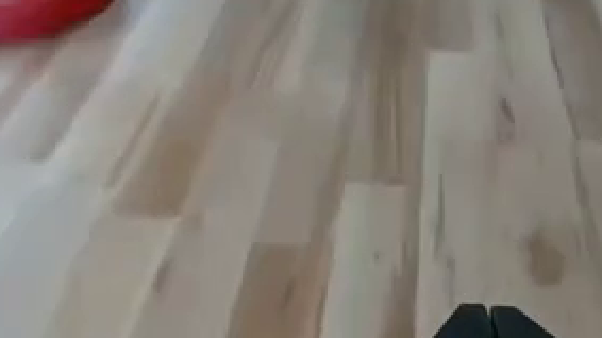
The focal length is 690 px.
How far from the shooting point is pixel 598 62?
0.469 m

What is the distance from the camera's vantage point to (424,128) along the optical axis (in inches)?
16.99

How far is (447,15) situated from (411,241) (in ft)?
0.806

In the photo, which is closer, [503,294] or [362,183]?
[503,294]

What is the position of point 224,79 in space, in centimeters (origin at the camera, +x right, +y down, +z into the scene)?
(-5.0, -6.0, 49.7)

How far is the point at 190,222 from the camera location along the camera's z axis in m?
0.390

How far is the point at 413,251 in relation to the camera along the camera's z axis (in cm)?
35.3

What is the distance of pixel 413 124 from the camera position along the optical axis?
437 millimetres

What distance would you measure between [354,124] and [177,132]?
109 millimetres

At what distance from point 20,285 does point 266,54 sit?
0.768 ft

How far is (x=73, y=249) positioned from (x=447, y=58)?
0.274m

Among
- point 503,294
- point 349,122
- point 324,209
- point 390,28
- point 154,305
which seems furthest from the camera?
point 390,28

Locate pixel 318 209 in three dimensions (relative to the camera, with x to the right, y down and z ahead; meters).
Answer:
(0.010, 0.023, 0.386)

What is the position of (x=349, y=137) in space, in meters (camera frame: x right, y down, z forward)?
(0.032, -0.020, 0.434)

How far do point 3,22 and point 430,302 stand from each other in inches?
15.34

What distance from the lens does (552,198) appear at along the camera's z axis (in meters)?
0.371

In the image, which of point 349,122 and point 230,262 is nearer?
point 230,262

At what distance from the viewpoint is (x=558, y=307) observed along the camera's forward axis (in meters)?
0.314

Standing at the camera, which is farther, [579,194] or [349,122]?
[349,122]

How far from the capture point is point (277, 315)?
1.092 feet

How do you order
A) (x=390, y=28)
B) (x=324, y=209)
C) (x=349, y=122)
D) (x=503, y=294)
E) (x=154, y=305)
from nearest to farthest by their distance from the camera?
1. (x=503, y=294)
2. (x=154, y=305)
3. (x=324, y=209)
4. (x=349, y=122)
5. (x=390, y=28)

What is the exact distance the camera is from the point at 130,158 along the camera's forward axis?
43.9 centimetres

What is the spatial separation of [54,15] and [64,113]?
0.115 metres
